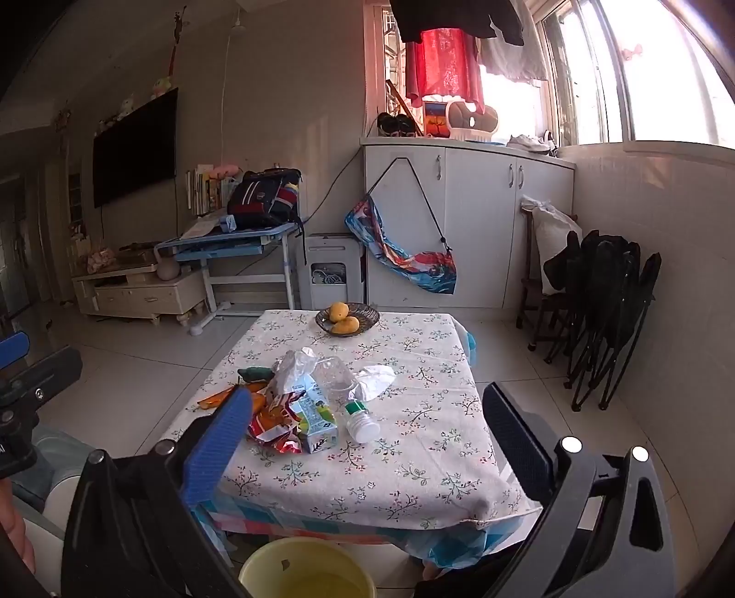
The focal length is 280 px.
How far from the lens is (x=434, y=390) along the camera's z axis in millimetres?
456

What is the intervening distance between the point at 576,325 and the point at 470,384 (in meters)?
0.990

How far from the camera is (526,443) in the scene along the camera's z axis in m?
0.073

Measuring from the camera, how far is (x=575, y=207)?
3.967 feet

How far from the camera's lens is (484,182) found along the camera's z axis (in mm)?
1261

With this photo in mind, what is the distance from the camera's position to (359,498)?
0.913 feet

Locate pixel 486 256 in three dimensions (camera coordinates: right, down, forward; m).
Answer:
(0.645, -0.281, 1.424)

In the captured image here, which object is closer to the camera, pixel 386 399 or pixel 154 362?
pixel 386 399

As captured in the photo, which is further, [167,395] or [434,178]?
[434,178]

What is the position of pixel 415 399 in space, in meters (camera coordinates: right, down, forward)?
(0.078, 0.148, 0.438)

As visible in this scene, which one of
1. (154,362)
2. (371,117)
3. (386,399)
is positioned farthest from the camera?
(371,117)

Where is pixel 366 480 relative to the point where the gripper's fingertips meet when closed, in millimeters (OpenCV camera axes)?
(-2, 173, 170)

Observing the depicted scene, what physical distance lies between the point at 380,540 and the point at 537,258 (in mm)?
1488

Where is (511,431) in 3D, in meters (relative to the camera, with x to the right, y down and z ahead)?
(0.050, 0.043, 0.083)

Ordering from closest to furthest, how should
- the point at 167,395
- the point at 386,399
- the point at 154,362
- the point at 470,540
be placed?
the point at 470,540
the point at 386,399
the point at 167,395
the point at 154,362

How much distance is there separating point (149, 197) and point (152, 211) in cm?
12.1

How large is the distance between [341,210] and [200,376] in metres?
1.188

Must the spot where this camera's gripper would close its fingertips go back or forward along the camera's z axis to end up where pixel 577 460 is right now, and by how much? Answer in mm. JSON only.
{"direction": "back", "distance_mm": 74}

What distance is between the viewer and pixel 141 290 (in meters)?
1.478

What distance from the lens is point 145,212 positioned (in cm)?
163.1

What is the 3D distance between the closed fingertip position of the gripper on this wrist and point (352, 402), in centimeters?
27.3

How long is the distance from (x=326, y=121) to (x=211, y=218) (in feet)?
2.841

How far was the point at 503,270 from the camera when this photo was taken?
4.736ft

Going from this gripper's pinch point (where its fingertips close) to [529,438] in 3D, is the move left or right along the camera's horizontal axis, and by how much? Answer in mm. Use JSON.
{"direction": "right", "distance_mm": 50}

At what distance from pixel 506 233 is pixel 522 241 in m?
0.107

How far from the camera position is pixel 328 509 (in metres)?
0.281

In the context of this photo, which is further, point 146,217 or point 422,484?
point 146,217
